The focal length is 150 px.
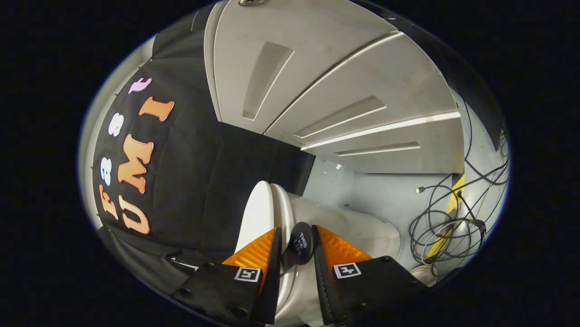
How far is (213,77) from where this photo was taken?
0.128m

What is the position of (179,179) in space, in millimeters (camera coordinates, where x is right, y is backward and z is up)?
(-757, -761, -73)

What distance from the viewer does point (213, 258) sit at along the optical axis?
957mm

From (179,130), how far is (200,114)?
18.3 centimetres

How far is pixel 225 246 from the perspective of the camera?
102.9 centimetres

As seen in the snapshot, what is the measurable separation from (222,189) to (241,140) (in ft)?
1.317

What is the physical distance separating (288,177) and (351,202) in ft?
2.138

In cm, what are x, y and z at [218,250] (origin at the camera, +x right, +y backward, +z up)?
(-67.0, -100.1, -82.1)

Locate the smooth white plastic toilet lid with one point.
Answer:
[256,213]

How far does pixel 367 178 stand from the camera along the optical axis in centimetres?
56.4

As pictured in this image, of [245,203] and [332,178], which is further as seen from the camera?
[245,203]

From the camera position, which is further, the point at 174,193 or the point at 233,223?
the point at 233,223

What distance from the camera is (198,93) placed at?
0.713 meters

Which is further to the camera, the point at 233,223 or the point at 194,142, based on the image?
the point at 233,223

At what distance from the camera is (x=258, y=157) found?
1.008 metres

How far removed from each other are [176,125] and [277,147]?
2.469 ft

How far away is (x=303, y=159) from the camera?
47.36 inches

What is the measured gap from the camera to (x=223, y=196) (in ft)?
3.072
